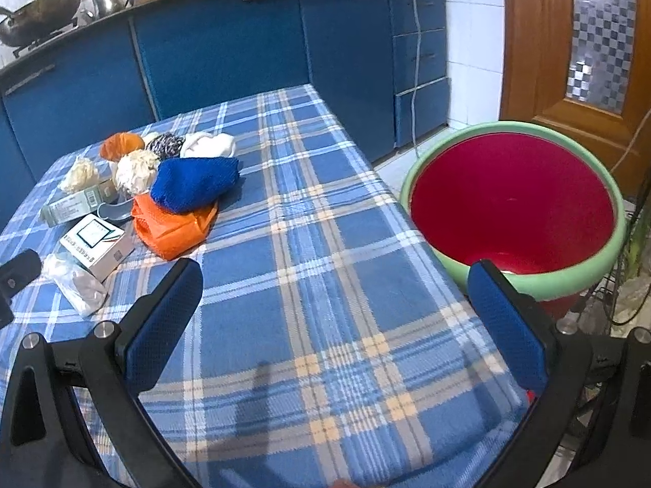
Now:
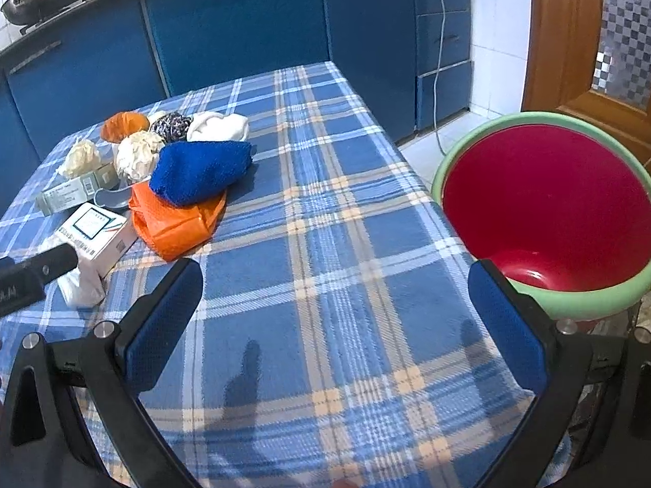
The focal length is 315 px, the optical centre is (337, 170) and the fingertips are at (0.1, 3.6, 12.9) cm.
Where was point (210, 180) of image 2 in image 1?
[204, 190]
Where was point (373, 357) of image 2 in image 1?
[344, 328]
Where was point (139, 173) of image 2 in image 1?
[138, 187]
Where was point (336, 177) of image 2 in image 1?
[313, 185]
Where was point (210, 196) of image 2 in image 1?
[204, 204]
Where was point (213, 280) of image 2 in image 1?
[209, 273]
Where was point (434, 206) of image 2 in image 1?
[397, 206]
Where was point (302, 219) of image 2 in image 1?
[283, 221]
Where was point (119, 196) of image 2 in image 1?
[118, 210]
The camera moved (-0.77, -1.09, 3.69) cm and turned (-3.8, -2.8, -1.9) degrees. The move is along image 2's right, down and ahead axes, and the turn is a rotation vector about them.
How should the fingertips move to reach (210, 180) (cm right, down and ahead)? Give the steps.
Same point in image 1: (204, 190)
Lens distortion: small
Without the rotation = (204, 190) rotated by (3.8, 2.8, 1.9) degrees = (222, 165)
Shift in y = 165 - 180 = -15 px
Pixels from centre = 165 - 170 = -5 px
Depth = (focal length * move down - pixels from centre * move ahead) / shift = (315 * (-1.09) - (-5) * 3.69) / (-15) = (-343.35 - (-18.45)) / (-15) = -324.9 / (-15) = 21.7 cm
Right of the camera: about -9.3 cm
Down from the camera: about 0.8 cm
From the fingertips = (right, down, depth) - fingertips = (-9.3, 0.8, 21.7) - (0.1, 3.6, 12.9) = (-9.4, -2.8, 8.8) cm
Would closing now pinch that exact spot? no
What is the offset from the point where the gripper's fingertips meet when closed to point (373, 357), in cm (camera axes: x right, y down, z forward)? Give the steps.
Same point in image 1: (344, 328)
Lens distortion: too large to triangulate
Depth by eye: about 12.9 cm
Right of the camera: about 1.7 cm
Down from the camera: about 8.9 cm
From the fingertips = (right, down, depth) - fingertips = (1.7, 8.9, 12.9) - (0.1, 3.6, 12.9) = (1.6, 5.3, 0.0) cm
Would closing now pinch that exact spot? no
